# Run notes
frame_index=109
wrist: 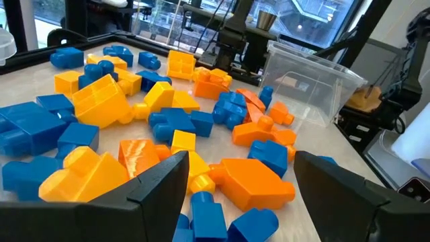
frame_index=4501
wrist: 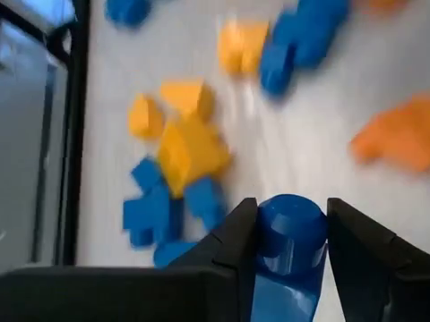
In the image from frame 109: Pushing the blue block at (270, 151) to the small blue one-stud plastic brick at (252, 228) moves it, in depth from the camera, closer
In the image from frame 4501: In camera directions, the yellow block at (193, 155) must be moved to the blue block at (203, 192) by 9 millimetres right, 39 millimetres down and 5 millimetres forward.
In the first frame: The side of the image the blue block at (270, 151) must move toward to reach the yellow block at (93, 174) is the left.
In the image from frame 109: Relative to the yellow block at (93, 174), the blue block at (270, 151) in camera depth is farther.
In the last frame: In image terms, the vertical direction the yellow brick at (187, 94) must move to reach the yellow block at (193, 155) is down.
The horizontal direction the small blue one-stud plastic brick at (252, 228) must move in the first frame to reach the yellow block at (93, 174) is left.
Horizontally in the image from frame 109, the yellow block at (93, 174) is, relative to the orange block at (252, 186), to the left.
